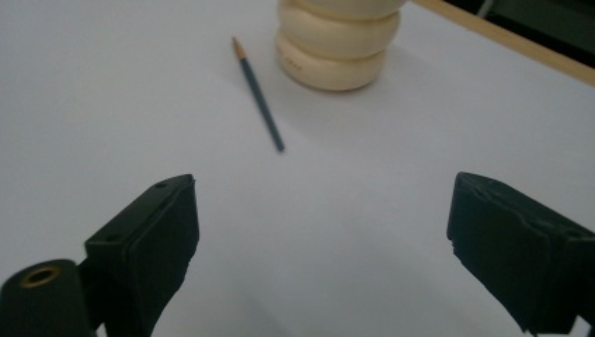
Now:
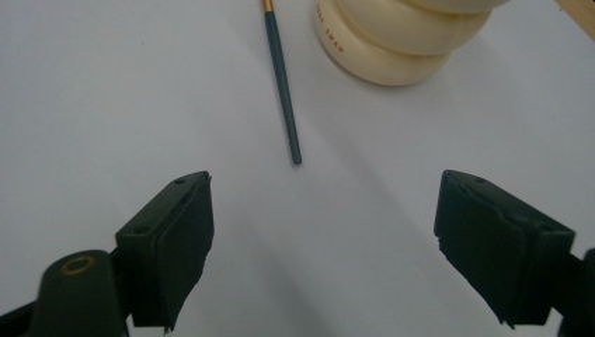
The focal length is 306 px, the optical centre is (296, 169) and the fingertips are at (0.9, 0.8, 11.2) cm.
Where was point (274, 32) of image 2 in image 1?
[249, 72]
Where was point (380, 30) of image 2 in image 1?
[321, 43]
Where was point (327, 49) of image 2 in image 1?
[291, 75]
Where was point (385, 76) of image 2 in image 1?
[336, 80]
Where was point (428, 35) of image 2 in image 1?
[355, 38]
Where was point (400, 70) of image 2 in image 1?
[347, 73]
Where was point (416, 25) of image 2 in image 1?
[347, 35]
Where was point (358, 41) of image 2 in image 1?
[310, 58]
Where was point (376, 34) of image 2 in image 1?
[320, 47]
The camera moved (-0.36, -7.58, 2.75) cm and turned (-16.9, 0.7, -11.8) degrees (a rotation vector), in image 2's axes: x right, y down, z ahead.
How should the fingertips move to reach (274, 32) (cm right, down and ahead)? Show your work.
In image 1: (249, 72)
Lens distortion: small
Without the rotation = (249, 72) rotated by (16.9, -0.7, 11.8) degrees = (272, -51)
Shift in y = -51 − 32 = -83 px
Pixels from centre = -51 − 169 = -220 px
Depth = (focal length × move down − pixels from centre × move ahead) / shift = (306 × (-7.58) − (-220) × 2.75) / (-83) = (-2319.48 − (-605)) / (-83) = -1714.48 / (-83) = 20.7 cm
Right of the camera = (x − centre x) × depth / focal length = (274 − 296) × 20.7 / 306 = -1.5 cm
Down from the camera = (y − centre y) × depth / focal length = (32 − 169) × 20.7 / 306 = -9.3 cm
Offset = (right, down, depth) − fingertips = (-1.5, -9.3, 20.7) − (0.9, 0.8, 11.2) = (-2.4, -10.1, 9.5) cm
If I closed now, would that point be between the fingertips? no
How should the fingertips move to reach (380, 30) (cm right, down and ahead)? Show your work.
In image 1: (321, 43)
Lens distortion: small
Without the rotation = (321, 43) rotated by (16.9, -0.7, 11.8) degrees = (362, -70)
Shift in y = -70 − 30 = -100 px
Pixels from centre = -70 − 169 = -239 px
Depth = (focal length × move down − pixels from centre × move ahead) / shift = (306 × (-7.58) − (-239) × 2.75) / (-100) = (-2319.48 − (-657.25)) / (-100) = -1662.23 / (-100) = 16.6 cm
Right of the camera = (x − centre x) × depth / focal length = (380 − 296) × 16.6 / 306 = 4.6 cm
Down from the camera = (y − centre y) × depth / focal length = (30 − 169) × 16.6 / 306 = -7.5 cm
Offset = (right, down, depth) − fingertips = (4.6, -7.5, 16.6) − (0.9, 0.8, 11.2) = (3.7, -8.3, 5.4) cm
If I closed now, would that point be between the fingertips? no
